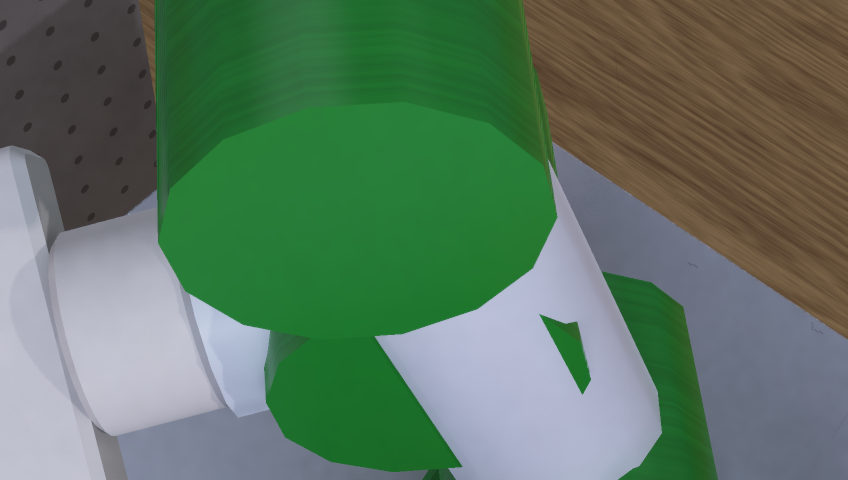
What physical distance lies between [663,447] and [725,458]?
168 millimetres

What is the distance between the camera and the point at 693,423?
2.353 feet

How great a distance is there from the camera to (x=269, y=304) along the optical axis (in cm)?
53.5

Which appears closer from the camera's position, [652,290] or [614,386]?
[614,386]

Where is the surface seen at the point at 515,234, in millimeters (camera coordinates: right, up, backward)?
(24, 1, -519)

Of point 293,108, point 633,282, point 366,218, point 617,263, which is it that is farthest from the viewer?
point 617,263

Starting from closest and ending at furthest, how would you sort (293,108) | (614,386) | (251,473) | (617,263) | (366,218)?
(293,108) < (366,218) < (614,386) < (251,473) < (617,263)

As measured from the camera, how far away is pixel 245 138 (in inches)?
18.78

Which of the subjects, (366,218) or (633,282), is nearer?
(366,218)

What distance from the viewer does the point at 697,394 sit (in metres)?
0.732

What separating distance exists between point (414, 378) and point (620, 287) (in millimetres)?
145

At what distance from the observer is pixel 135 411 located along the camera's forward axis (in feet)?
2.106

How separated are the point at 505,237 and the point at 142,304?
0.156 m

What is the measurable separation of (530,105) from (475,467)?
18.9 centimetres

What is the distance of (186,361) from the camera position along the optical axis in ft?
2.070

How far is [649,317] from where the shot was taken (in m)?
0.731

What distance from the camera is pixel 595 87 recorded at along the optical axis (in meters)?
1.851

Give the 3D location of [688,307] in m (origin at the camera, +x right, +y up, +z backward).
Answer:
(0.120, -0.031, -0.903)

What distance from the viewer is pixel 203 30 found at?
19.84 inches

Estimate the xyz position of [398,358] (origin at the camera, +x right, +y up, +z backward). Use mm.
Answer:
(-8, -36, -603)

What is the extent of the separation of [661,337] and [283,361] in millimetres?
178

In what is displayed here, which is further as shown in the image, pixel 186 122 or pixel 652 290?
pixel 652 290

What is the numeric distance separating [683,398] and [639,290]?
0.044 meters
